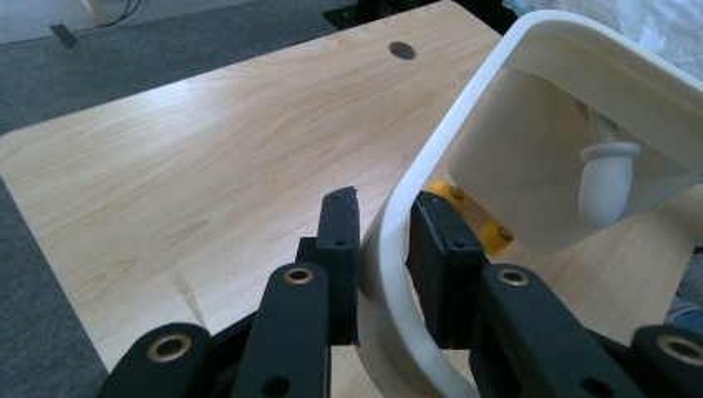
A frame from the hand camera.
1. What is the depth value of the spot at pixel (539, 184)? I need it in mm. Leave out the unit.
300
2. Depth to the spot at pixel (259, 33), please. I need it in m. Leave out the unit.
1.596
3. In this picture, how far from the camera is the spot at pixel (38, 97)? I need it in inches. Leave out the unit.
45.5
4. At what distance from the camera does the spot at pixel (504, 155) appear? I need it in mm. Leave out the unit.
309
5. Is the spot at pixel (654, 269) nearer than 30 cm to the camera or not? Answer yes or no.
No.
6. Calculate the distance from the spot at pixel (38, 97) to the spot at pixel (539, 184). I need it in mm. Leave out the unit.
1483
